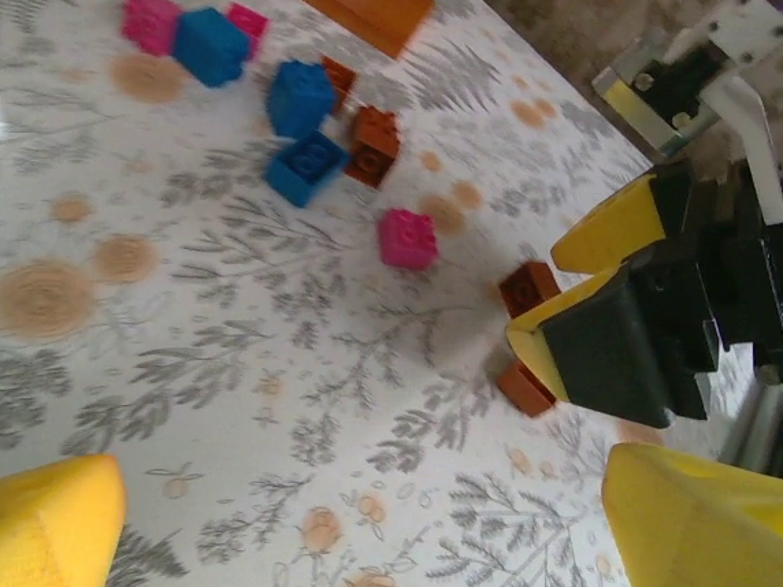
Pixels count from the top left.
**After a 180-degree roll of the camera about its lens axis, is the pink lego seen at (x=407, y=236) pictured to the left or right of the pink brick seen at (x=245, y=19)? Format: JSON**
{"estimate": "left"}

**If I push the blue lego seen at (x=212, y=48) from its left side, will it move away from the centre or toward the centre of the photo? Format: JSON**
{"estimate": "toward the centre"}

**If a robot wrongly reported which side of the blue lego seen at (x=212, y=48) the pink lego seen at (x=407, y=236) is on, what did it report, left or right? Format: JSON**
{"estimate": "left"}

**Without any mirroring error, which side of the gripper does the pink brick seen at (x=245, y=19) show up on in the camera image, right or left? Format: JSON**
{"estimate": "left"}

